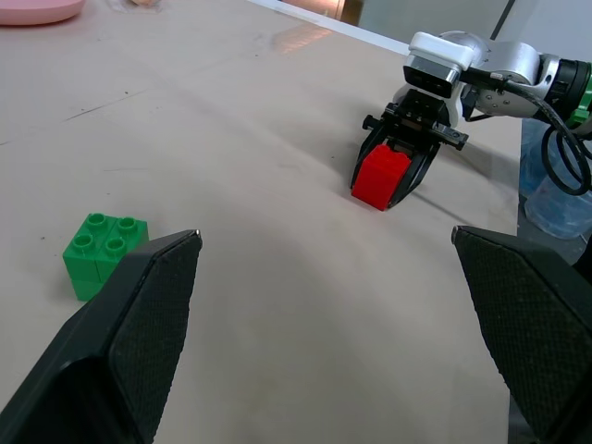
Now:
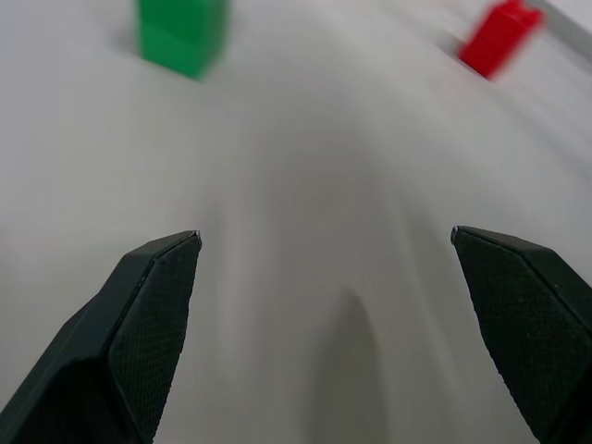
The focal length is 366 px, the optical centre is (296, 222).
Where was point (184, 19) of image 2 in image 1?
hidden
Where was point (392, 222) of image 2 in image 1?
[329, 390]
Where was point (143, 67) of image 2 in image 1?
hidden
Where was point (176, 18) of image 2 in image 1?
[111, 270]
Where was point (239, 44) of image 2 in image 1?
hidden
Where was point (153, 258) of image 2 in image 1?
on the gripper
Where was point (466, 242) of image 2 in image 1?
on the gripper
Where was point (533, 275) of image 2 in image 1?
on the gripper
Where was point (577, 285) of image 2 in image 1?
on the gripper
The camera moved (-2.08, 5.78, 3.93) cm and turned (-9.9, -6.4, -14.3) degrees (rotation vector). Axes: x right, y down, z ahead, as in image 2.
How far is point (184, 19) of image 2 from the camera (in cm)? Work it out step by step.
Match in image 1: hidden, so can't triangulate
Estimated depth ≈ 15.4 cm
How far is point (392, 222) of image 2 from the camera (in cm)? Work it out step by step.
Match in image 1: (329, 390)
Lens distortion: small
Without the rotation = (329, 390) rotated by (9.9, 6.4, 14.3) degrees = (334, 328)
Parallax in y = 328 - 222 = 106 px
Pixels from centre = 328 - 222 = 106 px
Depth = (focal length × move down - pixels from centre × move ahead) / parallax = (366 × 5.78 - 106 × 3.93) / 106 = (2115.48 - 416.58) / 106 = 1698.9 / 106 = 16.0 cm
